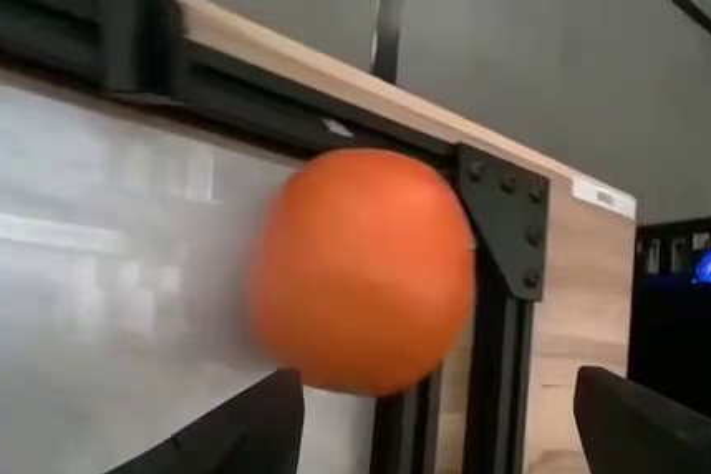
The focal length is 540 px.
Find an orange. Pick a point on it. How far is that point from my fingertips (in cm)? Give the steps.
Where the fingertips would meet: at (443, 392), depth ≈ 10.9 cm
Orange: at (362, 270), depth ≈ 14.6 cm
Ahead = object depth − fingertip depth = 14.6 − 10.9 = 3.7 cm
Right of the fingertips ≈ -1.8 cm
Down from the fingertips ≈ -2.6 cm
Straight-line distance = √(ahead² + right² + down²) = √(3.7² + (-1.8)² + (-2.6)²) = 4.9 cm
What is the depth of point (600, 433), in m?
0.095
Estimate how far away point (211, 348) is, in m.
0.182
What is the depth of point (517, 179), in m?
0.246
